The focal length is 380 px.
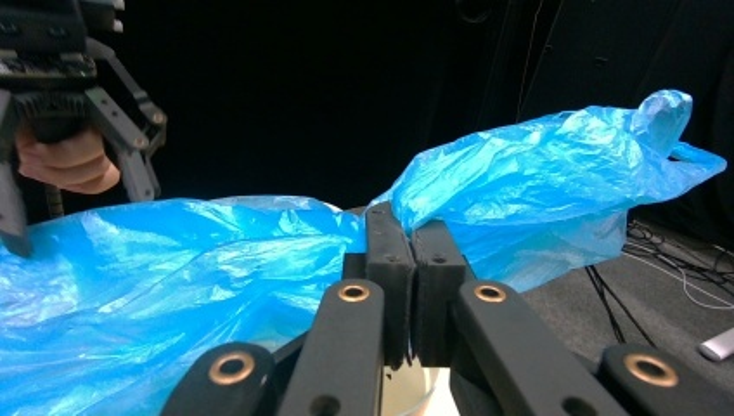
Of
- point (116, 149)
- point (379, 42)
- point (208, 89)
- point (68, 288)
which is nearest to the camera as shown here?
point (68, 288)

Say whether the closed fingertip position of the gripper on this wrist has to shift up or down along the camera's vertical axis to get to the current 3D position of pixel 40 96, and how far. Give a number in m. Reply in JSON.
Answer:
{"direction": "up", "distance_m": 0.068}

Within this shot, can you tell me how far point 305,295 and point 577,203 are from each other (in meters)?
0.09

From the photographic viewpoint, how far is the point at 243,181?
53.70 inches

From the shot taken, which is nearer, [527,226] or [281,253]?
[527,226]

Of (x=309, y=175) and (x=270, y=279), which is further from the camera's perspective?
(x=309, y=175)

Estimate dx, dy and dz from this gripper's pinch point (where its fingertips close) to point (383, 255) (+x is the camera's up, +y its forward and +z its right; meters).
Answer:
(-0.004, -0.028, -0.005)

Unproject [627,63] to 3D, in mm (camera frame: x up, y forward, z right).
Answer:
(507, 1314, 920)

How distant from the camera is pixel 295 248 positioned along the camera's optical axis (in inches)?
5.60

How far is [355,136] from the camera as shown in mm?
1555

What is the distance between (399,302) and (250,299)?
6.5 cm

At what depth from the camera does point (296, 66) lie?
4.198 feet

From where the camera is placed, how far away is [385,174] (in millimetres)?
1751

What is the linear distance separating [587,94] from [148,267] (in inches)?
64.78

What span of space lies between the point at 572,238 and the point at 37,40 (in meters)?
0.28

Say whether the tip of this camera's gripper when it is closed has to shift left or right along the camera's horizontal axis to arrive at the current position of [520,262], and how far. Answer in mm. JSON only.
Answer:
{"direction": "right", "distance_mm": 48}

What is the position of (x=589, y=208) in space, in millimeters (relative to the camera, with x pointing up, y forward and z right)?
(0, 117, 70)

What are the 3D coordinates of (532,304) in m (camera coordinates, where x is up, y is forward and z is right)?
(-0.391, 1.516, 0.671)

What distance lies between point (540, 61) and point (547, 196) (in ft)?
5.32

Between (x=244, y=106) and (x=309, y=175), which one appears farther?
(x=309, y=175)

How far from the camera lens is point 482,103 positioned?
64.35 inches

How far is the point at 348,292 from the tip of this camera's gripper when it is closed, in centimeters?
4.1

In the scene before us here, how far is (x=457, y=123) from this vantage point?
5.709ft

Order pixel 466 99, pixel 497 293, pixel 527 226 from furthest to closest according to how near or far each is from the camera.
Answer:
pixel 466 99 → pixel 527 226 → pixel 497 293

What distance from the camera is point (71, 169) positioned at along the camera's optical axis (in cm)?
25.1

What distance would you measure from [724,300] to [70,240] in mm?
2280

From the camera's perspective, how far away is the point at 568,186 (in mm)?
120
